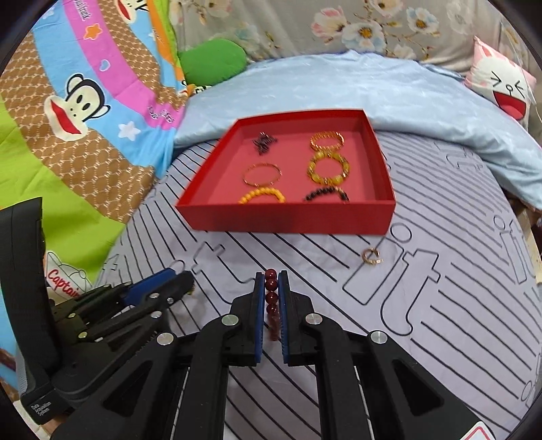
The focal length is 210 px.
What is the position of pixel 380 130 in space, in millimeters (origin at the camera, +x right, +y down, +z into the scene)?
(199, -180, 319)

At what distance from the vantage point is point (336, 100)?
1.231ft

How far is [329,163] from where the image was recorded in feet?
0.96

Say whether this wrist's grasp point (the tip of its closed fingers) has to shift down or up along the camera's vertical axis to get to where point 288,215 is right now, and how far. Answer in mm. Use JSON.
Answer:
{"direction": "up", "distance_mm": 48}

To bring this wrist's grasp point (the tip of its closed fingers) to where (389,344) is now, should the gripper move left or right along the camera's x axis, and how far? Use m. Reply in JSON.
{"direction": "right", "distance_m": 0.042}

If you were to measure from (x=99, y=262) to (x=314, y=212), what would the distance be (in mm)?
399

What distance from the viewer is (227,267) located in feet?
0.73

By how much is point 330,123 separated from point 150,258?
1.202 ft

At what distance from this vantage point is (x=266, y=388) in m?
0.14

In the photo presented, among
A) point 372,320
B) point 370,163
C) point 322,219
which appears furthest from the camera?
point 370,163

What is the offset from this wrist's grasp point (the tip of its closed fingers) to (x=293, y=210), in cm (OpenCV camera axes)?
(1.9, -5.2, 6.6)

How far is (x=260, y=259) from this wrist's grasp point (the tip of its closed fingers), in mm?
92

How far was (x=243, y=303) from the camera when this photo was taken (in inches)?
3.68

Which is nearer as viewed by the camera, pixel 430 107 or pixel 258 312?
pixel 258 312

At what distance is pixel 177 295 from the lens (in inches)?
5.52

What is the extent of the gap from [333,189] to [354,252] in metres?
0.09

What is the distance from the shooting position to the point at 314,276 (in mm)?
194

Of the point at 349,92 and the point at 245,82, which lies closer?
the point at 349,92

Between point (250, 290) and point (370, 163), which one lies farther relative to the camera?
point (370, 163)

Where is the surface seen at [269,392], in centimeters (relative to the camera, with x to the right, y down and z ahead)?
(-0.3, 13.8, 13.5)

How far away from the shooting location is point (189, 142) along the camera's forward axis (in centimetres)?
43.5

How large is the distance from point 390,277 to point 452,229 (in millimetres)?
109

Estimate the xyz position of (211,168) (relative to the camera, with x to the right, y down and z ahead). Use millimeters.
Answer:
(-92, -91, 301)

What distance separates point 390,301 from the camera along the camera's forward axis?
15.9 centimetres

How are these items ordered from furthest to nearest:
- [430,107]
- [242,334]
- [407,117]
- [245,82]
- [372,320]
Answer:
[245,82] → [430,107] → [407,117] → [372,320] → [242,334]

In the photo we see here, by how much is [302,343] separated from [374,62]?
1033mm

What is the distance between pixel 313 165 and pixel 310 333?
0.26m
